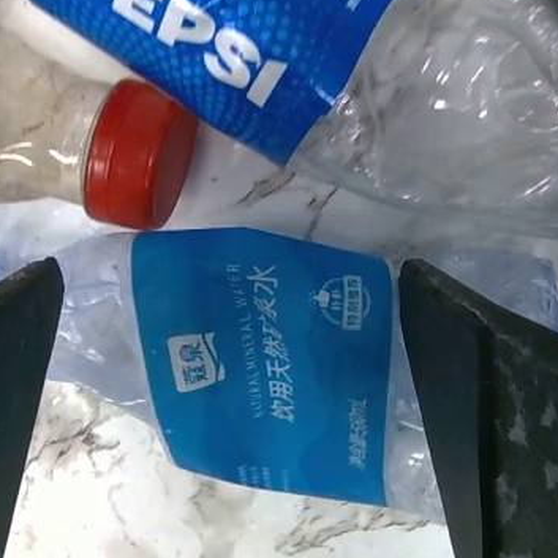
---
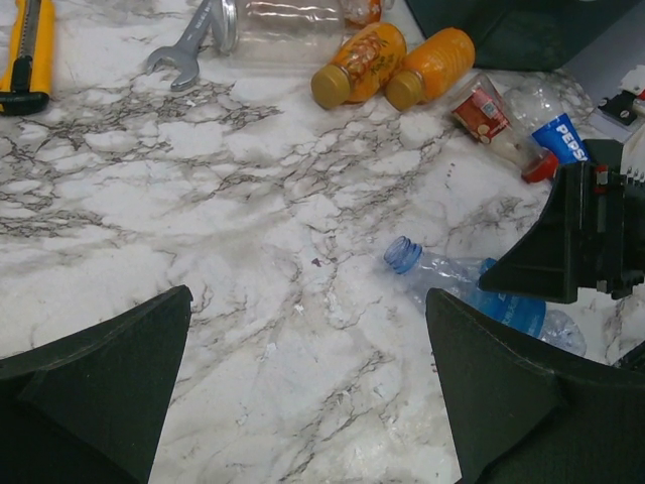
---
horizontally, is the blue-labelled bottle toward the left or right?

right

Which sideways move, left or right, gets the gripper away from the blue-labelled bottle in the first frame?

left

